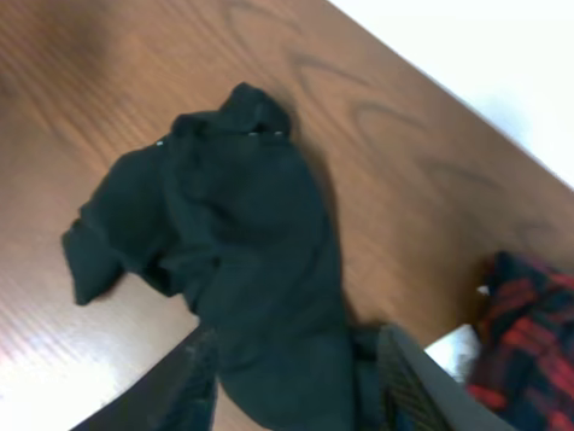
In order to align with the black cloth at x=203, y=215, should the arm translate left or right?
left
Along the direction of approach, how far does the black cloth at x=203, y=215 lie ahead of the tips?
9.4 inches
